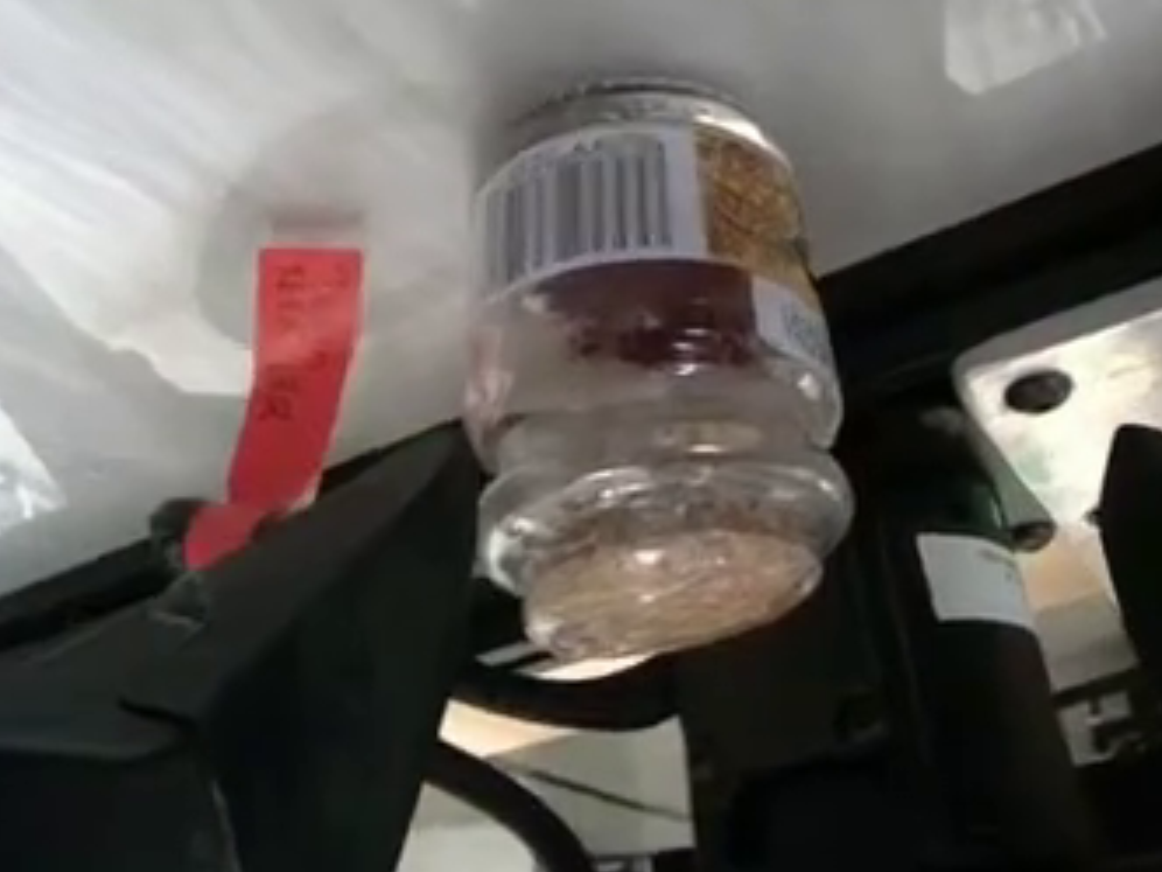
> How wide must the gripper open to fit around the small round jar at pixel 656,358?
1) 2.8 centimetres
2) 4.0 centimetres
2
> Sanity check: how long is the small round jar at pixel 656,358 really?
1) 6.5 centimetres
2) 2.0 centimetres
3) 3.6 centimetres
1
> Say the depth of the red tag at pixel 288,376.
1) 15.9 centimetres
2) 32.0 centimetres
1
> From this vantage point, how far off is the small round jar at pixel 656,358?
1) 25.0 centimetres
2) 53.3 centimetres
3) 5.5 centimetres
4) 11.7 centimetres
4
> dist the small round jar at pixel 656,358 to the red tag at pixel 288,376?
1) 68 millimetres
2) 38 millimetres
1
